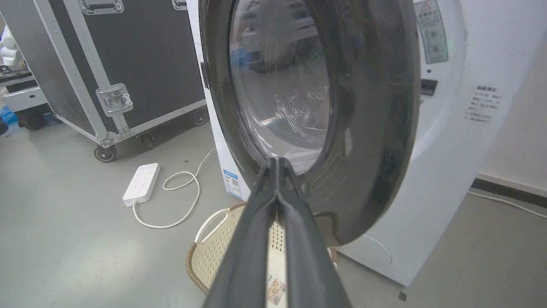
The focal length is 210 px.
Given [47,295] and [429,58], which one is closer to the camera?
[429,58]

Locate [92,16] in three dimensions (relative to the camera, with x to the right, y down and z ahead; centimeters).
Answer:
(-68.8, -52.2, 76.5)

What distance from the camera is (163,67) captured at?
1.065 m

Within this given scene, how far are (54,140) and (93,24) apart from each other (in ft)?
3.574

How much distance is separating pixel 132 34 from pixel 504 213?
5.240 ft

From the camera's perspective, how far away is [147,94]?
1040 millimetres

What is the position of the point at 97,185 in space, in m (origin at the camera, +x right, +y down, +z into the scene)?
(-0.803, 0.154, 0.939)

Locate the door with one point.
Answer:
[367,128]

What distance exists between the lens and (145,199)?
832 mm

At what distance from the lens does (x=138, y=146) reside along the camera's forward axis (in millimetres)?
1230

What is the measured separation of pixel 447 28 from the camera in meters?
0.256

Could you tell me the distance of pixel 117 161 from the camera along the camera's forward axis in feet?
3.639

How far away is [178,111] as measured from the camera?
3.988 feet

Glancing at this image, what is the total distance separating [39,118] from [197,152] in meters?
1.721

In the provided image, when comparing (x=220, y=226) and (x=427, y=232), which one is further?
(x=220, y=226)

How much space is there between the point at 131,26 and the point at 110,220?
80.9 centimetres

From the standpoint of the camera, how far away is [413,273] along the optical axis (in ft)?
1.484

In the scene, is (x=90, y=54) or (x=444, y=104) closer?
(x=444, y=104)
